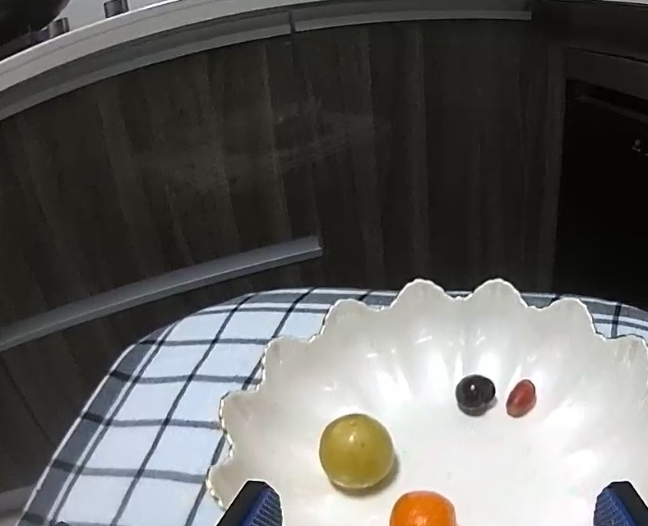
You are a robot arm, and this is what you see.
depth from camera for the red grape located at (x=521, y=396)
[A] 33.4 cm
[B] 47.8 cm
[A] 33.4 cm
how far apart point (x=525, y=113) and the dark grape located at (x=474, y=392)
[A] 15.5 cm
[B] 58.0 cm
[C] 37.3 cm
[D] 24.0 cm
[B] 58.0 cm
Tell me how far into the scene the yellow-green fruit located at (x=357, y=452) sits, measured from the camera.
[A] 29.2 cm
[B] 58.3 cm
[A] 29.2 cm
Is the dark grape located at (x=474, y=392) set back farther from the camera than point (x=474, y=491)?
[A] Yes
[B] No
[A] Yes
